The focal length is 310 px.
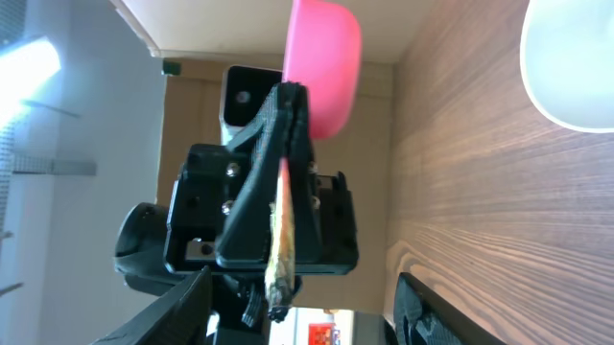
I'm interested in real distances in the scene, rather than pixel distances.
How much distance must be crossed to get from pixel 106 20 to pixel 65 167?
1.181 metres

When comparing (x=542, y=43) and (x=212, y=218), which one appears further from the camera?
(x=542, y=43)

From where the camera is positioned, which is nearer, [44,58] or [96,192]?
[44,58]

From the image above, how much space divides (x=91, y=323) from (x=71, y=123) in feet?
4.965

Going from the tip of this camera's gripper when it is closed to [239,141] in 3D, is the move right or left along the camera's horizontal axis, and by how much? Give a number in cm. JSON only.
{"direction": "left", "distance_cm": 3.3}

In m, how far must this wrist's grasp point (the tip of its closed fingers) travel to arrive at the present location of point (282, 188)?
0.037

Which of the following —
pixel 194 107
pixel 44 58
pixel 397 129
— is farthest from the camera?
pixel 44 58

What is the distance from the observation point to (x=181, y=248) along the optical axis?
16.4 cm

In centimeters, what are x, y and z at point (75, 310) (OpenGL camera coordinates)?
(-169.5, -102.5, -228.3)

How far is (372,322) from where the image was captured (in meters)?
2.015

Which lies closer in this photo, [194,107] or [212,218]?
[212,218]

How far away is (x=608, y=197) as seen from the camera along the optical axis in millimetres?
283

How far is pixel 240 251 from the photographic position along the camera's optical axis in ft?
0.454

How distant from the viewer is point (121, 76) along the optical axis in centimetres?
238.8

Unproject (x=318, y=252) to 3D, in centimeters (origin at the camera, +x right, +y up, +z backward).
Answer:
(0.7, -3.9, -14.9)

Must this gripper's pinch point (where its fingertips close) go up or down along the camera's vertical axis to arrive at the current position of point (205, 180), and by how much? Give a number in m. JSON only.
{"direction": "up", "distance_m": 0.030}

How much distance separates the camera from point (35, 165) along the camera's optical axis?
2.157 metres

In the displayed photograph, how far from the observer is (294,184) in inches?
4.87

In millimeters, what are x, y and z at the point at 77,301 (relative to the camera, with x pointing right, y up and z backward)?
(-1684, -963, -2287)

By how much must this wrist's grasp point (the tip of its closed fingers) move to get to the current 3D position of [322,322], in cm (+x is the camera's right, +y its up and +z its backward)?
(13.2, -100.2, -203.7)

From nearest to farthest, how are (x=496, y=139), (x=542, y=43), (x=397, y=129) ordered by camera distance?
(x=542, y=43) < (x=496, y=139) < (x=397, y=129)

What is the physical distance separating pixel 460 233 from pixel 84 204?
8.650ft

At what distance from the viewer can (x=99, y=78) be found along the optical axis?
2.381 metres

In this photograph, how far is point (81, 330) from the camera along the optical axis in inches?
89.54

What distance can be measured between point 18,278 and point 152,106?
1.490 meters

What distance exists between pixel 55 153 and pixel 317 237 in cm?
286.4

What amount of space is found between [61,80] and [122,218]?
3.800 ft
